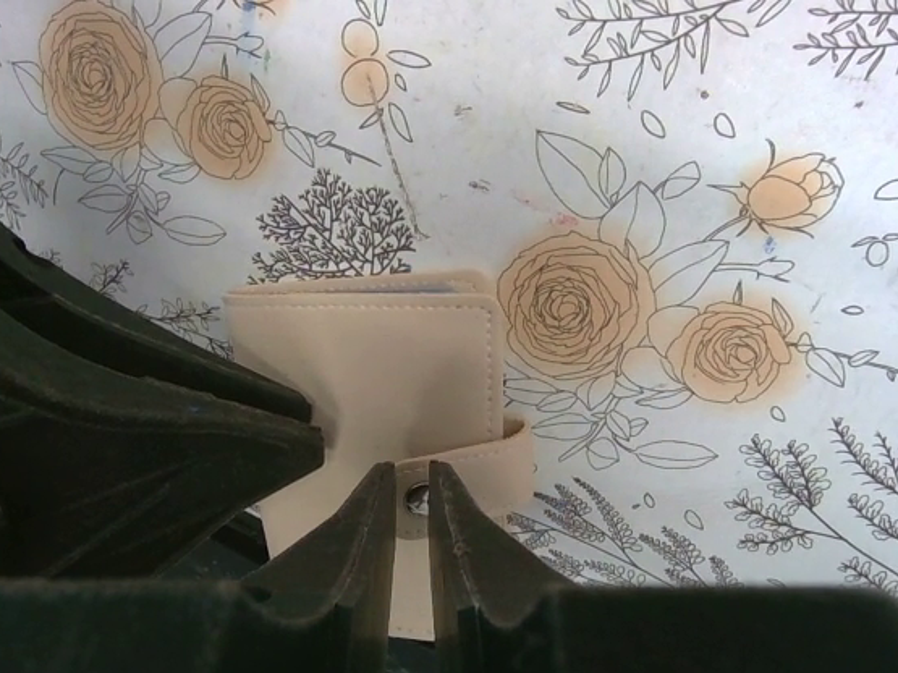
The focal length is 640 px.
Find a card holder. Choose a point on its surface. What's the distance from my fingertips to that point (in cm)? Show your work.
Where the fingertips would meet: pixel (410, 479), depth: about 14.9 cm
Card holder: pixel (369, 364), depth: about 16.7 cm
Ahead = object depth - fingertip depth = 16.7 - 14.9 = 1.8 cm
Right of the fingertips: about -1.1 cm
Down from the fingertips: about -2.8 cm
Straight-line distance = sqrt(ahead^2 + right^2 + down^2) = sqrt(1.8^2 + (-1.1)^2 + (-2.8)^2) = 3.5 cm
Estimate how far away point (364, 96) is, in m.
0.161
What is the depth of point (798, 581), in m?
0.175
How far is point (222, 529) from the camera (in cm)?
23.0
